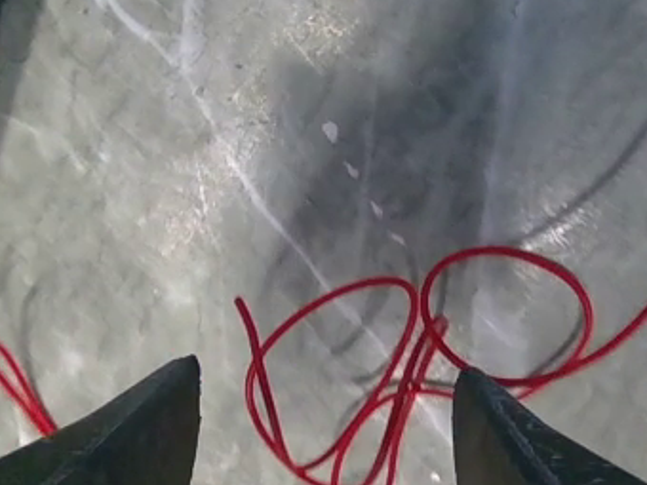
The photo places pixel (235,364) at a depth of 19.2cm.
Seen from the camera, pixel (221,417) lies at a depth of 19.8cm.
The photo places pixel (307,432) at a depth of 19.6cm.
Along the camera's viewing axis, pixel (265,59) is 16.8cm out.
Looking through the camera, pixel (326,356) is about 18.9cm away.
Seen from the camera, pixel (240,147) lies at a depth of 17.5cm.
